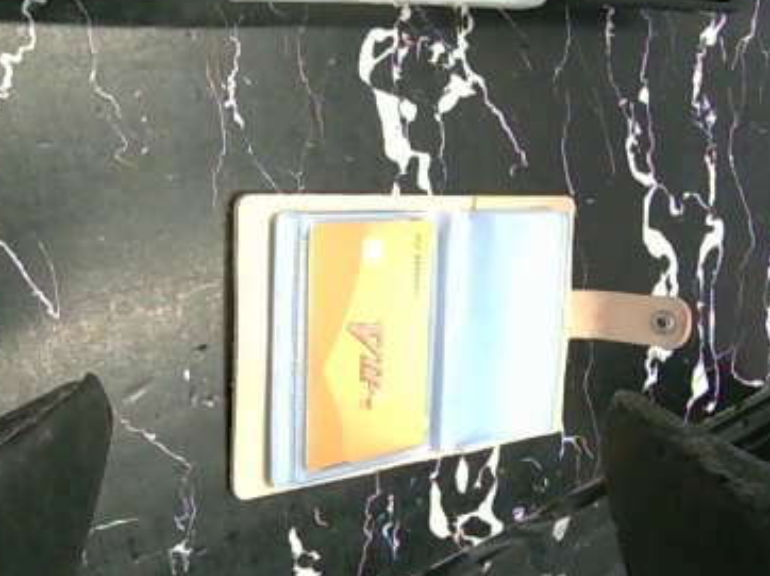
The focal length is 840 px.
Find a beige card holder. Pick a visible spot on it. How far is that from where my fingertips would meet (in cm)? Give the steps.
Where the fingertips would meet: at (351, 403), depth ≈ 14.9 cm
Beige card holder: at (254, 356), depth ≈ 27.6 cm
Ahead = object depth - fingertip depth = 27.6 - 14.9 = 12.7 cm
Right of the fingertips ≈ -3.4 cm
Down from the fingertips ≈ 0.1 cm
Straight-line distance = √(ahead² + right² + down²) = √(12.7² + (-3.4)² + 0.1²) = 13.1 cm
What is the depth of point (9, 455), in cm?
10.8
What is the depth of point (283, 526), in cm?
30.0
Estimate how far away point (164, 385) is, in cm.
26.6
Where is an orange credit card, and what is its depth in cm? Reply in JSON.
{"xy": [366, 345], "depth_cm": 29.6}
